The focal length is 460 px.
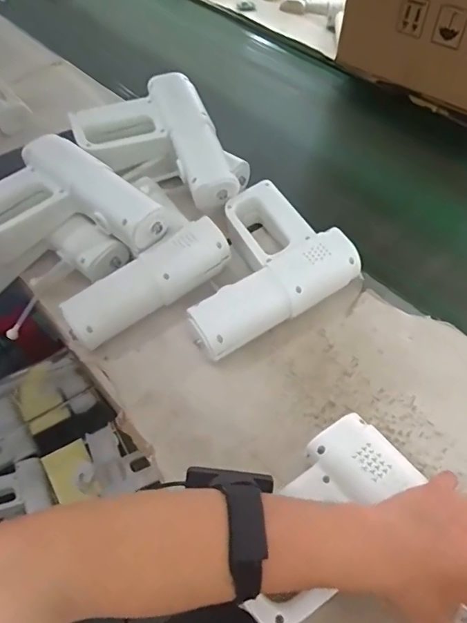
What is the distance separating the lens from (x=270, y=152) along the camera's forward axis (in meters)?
0.732

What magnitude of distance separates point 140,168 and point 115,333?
28.7 centimetres

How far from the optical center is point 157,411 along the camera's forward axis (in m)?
0.505

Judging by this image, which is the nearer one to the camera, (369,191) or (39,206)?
(39,206)

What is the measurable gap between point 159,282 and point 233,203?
16.2cm

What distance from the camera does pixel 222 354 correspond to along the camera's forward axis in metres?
0.512

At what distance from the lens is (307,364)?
527 mm

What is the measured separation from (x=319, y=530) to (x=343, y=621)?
0.430 ft

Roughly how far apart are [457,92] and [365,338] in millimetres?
483

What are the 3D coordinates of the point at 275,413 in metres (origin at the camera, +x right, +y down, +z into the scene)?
(0.045, 0.109, 0.495)

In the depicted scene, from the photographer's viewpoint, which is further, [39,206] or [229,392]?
[39,206]

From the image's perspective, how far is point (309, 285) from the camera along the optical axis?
20.57 inches

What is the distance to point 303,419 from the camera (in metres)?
0.491

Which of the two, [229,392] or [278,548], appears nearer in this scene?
[278,548]

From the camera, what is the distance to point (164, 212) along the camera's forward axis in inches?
23.27

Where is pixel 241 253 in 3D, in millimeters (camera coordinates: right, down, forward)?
(11, -83, 663)

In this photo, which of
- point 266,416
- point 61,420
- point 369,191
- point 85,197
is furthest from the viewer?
point 61,420

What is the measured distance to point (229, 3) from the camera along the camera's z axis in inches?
50.63

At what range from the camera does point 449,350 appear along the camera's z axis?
0.518 metres

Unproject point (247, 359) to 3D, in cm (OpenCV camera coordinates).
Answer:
(1.6, 5.5, 53.4)

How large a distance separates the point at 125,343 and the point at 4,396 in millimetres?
592

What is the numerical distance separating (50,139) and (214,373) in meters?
0.379

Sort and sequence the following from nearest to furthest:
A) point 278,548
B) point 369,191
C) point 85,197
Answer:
point 278,548 < point 85,197 < point 369,191
